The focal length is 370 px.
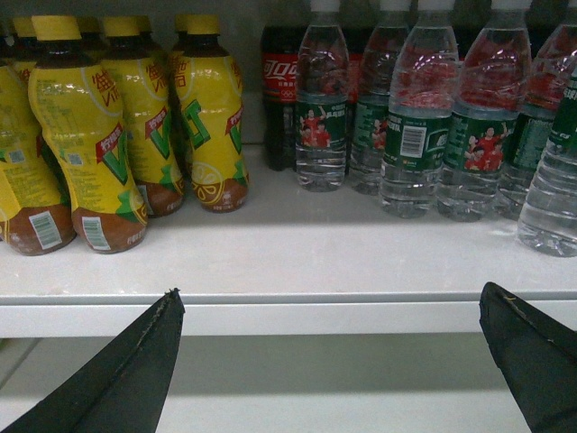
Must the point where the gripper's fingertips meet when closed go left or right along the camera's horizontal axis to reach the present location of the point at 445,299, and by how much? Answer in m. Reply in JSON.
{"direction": "right", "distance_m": 0.119}

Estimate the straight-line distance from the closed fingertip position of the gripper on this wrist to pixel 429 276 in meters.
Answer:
0.252

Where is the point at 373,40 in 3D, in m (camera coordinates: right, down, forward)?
(0.084, -0.202, 0.392)

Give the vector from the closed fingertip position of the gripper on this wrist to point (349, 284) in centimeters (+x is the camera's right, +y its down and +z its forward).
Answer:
(3.7, 2.9, 21.7)

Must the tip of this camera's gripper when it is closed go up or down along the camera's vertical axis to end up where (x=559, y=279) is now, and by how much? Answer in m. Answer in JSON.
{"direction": "down", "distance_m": 0.025}

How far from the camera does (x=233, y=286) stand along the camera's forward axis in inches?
12.40

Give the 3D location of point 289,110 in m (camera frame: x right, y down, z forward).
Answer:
(-0.009, -0.149, 0.469)

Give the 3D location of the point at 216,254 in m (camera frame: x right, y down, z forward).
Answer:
(-0.078, 0.029, 0.355)

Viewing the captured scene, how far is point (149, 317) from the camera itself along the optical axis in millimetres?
85

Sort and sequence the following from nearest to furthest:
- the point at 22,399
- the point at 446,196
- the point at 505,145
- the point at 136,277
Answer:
the point at 136,277, the point at 505,145, the point at 446,196, the point at 22,399

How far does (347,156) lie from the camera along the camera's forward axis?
0.481m

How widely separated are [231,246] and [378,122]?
0.711 feet

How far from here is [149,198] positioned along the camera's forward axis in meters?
0.398

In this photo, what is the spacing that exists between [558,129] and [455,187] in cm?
10.5

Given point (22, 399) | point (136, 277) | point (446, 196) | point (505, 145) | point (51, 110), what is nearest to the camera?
point (51, 110)

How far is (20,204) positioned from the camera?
32.3cm

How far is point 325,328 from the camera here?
12.17 inches

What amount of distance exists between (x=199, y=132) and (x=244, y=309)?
188 millimetres

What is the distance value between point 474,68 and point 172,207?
1.129 ft

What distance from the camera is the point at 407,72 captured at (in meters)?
0.346

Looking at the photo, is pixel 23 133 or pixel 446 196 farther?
pixel 446 196

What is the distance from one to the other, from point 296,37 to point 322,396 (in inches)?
18.34

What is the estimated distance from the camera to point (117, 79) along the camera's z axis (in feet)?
1.089

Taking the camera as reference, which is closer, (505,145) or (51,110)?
(51,110)

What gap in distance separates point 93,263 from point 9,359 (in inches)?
12.57

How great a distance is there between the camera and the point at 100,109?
29.0cm

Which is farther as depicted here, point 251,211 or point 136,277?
point 251,211
